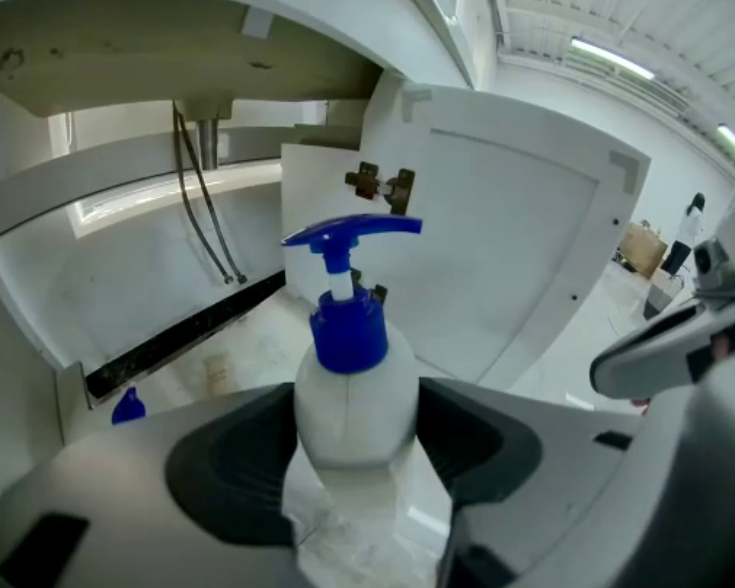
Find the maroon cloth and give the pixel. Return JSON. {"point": null}
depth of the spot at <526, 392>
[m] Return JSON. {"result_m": 0.64}
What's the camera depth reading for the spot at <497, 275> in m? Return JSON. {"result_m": 0.25}
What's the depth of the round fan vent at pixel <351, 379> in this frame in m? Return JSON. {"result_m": null}
